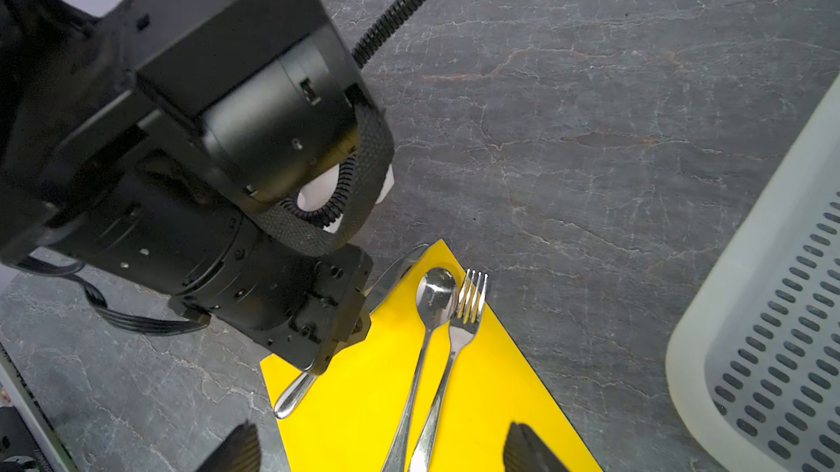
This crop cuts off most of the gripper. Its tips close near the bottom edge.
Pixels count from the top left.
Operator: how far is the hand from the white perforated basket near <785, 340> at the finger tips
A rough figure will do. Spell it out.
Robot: twenty-nine centimetres
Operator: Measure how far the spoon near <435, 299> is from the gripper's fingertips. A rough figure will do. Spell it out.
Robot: twenty-three centimetres
